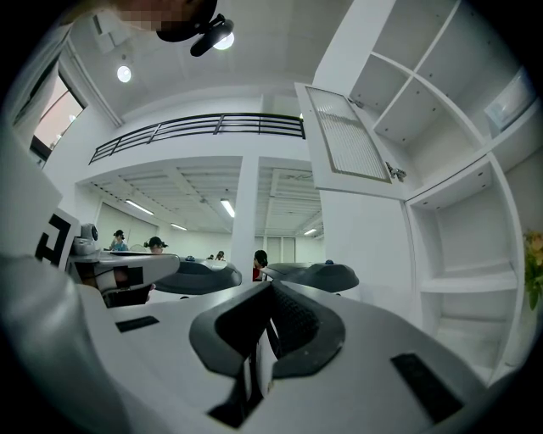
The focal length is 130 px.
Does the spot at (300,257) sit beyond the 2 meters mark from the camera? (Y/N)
Y
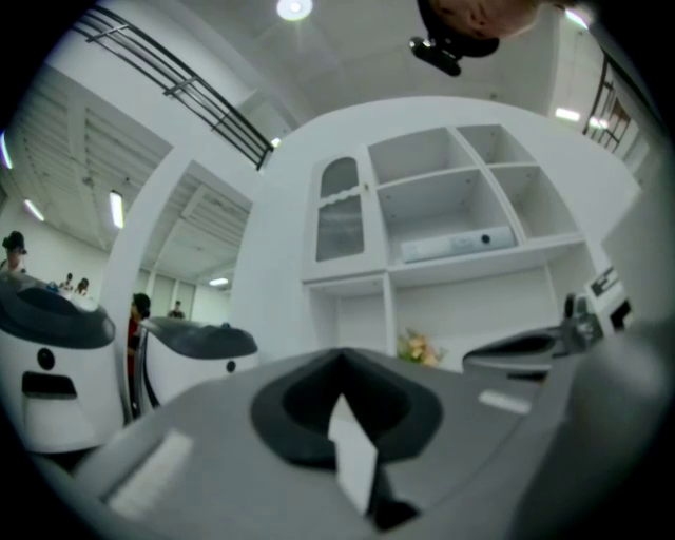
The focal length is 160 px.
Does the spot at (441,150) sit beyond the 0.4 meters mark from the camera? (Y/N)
Y
